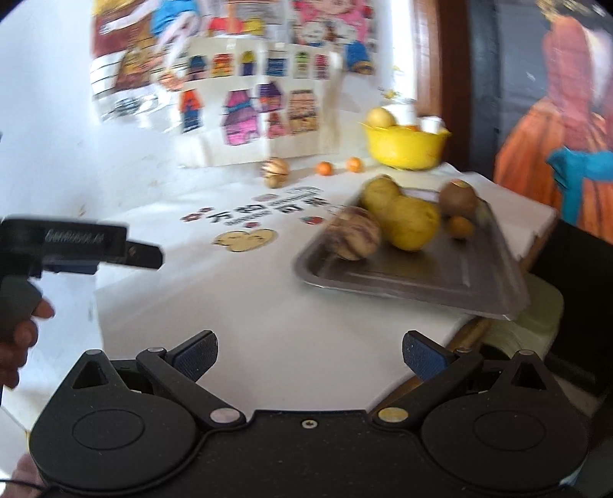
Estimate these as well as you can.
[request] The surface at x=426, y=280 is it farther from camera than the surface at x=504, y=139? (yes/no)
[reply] No
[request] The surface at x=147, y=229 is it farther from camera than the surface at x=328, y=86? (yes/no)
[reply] No
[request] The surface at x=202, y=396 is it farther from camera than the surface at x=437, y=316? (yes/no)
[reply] No
